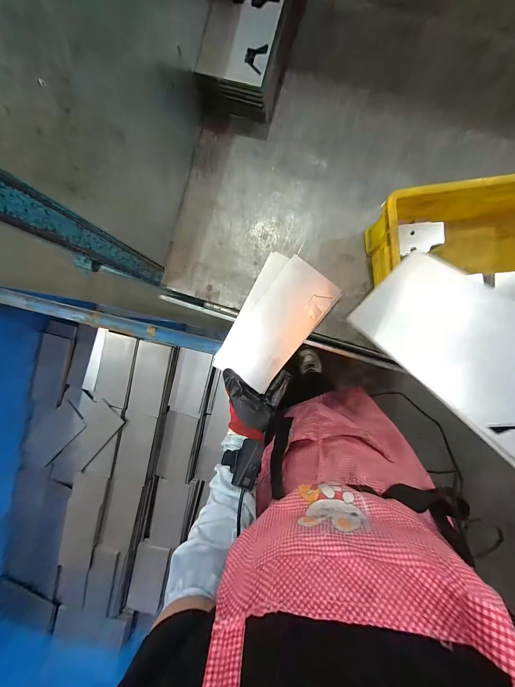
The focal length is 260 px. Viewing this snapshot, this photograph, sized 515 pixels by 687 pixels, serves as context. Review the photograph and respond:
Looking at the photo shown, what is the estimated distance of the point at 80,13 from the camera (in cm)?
24.4

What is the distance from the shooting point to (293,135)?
0.519 m

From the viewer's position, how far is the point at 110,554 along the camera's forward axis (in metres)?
0.966

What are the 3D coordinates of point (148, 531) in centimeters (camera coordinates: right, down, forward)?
(-42.6, 73.5, 100.5)

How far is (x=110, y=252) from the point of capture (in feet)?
1.232

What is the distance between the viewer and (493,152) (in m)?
0.491

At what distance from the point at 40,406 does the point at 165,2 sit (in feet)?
3.654

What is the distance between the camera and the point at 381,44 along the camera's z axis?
0.477 meters

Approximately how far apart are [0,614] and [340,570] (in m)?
1.484

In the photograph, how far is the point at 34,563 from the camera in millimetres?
994

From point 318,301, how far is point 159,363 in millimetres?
647

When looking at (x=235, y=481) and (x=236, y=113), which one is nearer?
(x=235, y=481)

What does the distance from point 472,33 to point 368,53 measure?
17.9cm

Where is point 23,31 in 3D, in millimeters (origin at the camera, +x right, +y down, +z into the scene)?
(-188, -252, 207)

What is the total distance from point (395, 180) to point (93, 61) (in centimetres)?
51.8

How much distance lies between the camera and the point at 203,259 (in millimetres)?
542

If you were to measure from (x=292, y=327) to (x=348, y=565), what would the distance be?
0.383 metres

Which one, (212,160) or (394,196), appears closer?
(394,196)

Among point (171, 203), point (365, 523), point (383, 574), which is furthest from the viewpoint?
point (171, 203)

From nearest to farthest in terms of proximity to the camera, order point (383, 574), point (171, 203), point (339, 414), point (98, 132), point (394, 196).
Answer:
point (383, 574)
point (98, 132)
point (394, 196)
point (171, 203)
point (339, 414)

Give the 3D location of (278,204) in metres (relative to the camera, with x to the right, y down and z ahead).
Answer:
(0.043, -0.285, 0.529)

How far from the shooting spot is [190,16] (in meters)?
0.395

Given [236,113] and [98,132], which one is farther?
[236,113]
